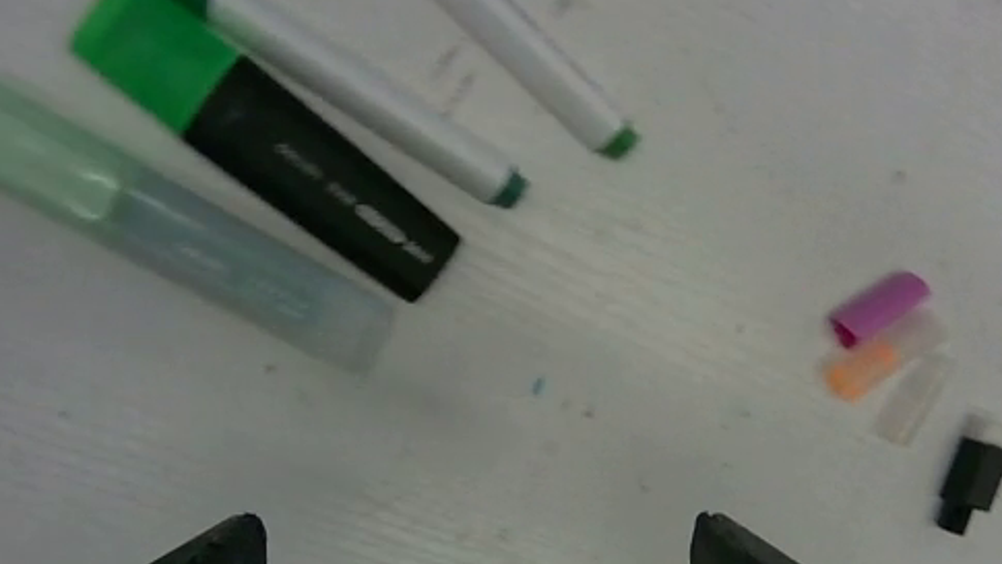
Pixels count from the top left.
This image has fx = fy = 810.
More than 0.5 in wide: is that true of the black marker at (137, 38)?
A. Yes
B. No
A. Yes
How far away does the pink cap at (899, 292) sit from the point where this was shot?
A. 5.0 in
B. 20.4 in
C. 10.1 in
C. 10.1 in
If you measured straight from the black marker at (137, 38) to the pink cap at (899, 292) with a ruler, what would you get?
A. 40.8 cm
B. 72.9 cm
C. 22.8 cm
C. 22.8 cm
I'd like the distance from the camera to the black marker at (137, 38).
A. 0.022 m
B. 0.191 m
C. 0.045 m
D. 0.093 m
B. 0.191 m
